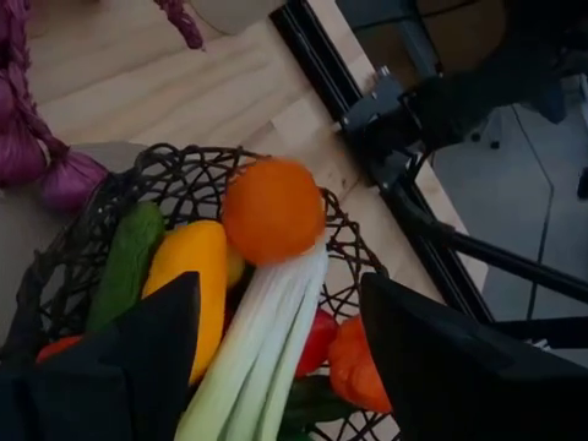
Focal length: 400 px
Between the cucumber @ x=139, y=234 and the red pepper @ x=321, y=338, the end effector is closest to the cucumber.
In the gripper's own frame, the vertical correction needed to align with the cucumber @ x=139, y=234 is 1.7 inches down.
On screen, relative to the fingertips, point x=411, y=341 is lower.
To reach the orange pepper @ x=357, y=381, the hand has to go right.
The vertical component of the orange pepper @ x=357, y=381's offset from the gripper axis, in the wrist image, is 6.0 inches down.
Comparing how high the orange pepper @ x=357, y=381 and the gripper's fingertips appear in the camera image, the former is lower.
